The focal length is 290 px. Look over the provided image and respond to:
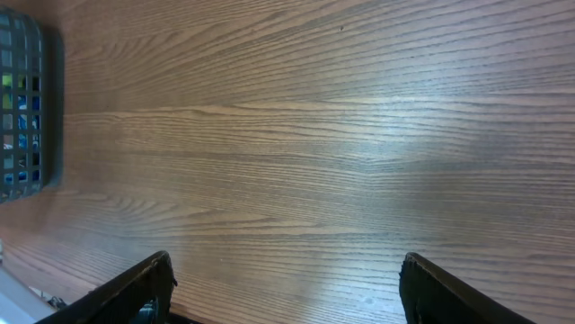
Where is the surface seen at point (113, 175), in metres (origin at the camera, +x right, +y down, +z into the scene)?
(-0.333, 0.028, 0.564)

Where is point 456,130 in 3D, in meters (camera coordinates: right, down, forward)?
(0.189, -0.034, 0.318)

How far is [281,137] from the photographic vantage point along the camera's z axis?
0.41 m

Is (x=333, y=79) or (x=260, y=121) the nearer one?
(x=333, y=79)

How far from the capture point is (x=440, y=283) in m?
0.07

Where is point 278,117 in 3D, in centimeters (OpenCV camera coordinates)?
(-0.8, -6.0, 40.5)

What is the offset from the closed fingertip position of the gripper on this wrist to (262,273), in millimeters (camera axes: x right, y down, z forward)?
(-33, 136, 347)

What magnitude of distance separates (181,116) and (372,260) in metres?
0.36

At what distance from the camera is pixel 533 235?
0.981ft

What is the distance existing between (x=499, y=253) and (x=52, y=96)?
787 millimetres

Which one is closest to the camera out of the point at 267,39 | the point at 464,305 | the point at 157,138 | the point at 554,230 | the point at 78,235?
the point at 464,305

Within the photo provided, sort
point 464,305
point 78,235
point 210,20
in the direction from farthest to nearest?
1. point 78,235
2. point 210,20
3. point 464,305

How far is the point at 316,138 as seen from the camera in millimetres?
385

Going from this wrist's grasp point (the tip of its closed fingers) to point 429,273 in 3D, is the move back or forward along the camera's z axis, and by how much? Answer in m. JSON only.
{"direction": "back", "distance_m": 0.019}

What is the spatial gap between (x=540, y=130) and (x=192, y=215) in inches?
18.60

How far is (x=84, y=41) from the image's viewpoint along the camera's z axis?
56.3 cm

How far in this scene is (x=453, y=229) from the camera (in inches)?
12.95

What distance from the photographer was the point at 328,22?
365 millimetres

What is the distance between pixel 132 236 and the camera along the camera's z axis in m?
0.56

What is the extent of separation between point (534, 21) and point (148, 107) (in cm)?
53.3

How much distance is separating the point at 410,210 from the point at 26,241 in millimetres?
900

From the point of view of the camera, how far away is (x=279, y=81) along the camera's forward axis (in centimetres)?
39.9

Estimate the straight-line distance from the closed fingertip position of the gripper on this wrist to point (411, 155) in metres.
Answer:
0.29

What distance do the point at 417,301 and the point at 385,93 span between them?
0.978 feet

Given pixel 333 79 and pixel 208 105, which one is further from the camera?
pixel 208 105

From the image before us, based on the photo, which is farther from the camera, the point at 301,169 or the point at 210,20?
the point at 210,20

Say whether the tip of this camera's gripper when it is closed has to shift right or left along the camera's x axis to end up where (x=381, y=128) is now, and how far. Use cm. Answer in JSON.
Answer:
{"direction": "right", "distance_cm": 11.6}
